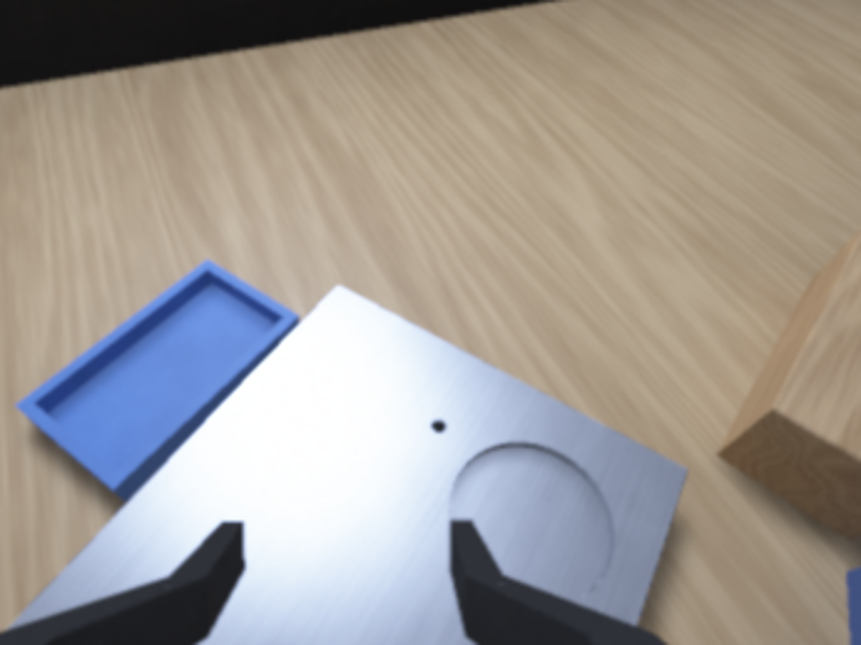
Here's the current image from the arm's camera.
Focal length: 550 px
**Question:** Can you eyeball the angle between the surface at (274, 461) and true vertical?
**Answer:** ~90 deg

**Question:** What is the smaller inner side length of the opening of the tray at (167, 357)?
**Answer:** ~0.045 m

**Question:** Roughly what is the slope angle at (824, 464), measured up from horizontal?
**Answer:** ~90 deg

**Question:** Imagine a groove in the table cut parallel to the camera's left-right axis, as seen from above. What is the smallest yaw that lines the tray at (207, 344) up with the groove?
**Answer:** ~57 deg

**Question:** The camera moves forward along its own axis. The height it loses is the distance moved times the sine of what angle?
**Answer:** ~51 deg

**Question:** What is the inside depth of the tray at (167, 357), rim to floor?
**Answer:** ~0.009 m

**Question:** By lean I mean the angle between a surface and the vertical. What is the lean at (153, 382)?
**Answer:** ~90 deg

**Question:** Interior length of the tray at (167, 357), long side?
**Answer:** ~0.085 m

